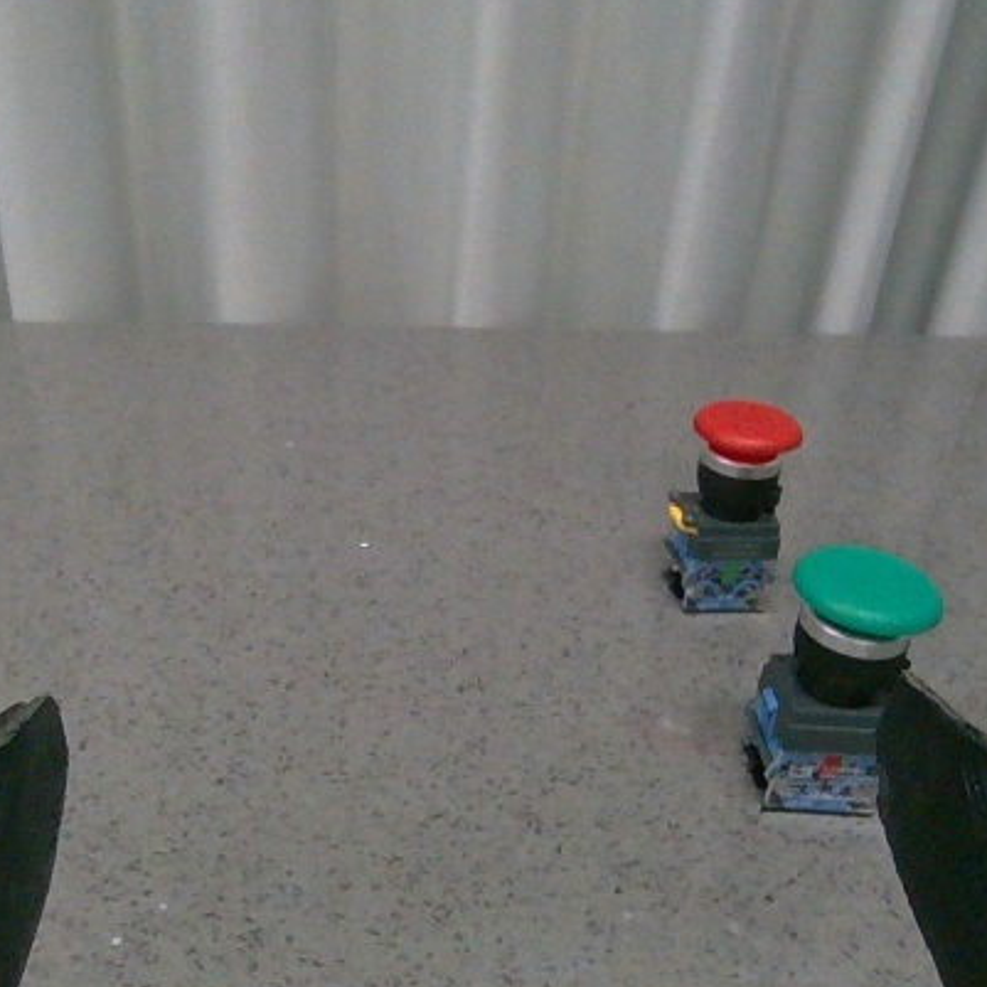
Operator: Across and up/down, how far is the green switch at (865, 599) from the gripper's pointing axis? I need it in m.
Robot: Move 0.126 m right and 0.085 m down.
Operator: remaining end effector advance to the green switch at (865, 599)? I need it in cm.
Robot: 13.8 cm or so.
